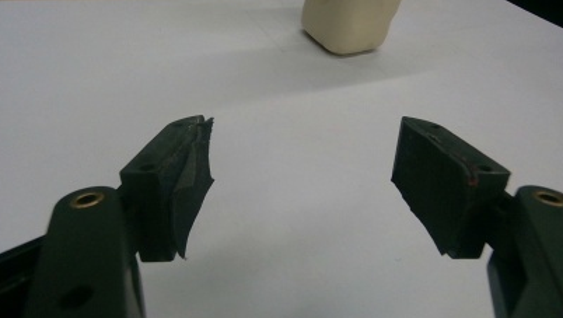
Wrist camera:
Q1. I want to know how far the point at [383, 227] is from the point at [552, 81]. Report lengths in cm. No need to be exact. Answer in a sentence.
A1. The segment joining the point at [383, 227] and the point at [552, 81] has a length of 36 cm.

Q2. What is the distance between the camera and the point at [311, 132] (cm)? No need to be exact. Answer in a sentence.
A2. In camera coordinates, the point at [311, 132] has a depth of 24 cm.

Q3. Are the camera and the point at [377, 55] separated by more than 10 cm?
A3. Yes.

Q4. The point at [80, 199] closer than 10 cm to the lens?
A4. Yes.

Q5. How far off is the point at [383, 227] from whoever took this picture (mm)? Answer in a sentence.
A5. Seen from the camera, the point at [383, 227] lies at a depth of 189 mm.

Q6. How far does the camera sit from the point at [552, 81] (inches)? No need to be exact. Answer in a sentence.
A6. The distance between the lens and the point at [552, 81] is 15 in.

